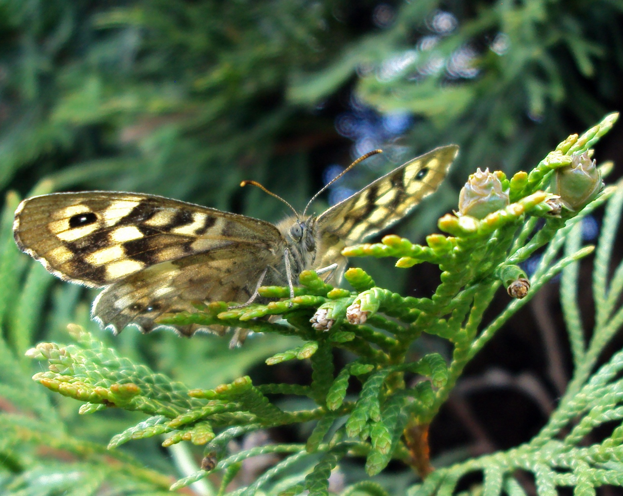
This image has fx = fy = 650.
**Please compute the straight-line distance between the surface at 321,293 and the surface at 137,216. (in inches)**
0.8 in.

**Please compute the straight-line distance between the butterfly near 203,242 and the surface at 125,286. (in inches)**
0.3 in.

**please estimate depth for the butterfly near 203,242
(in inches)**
2.3 in.

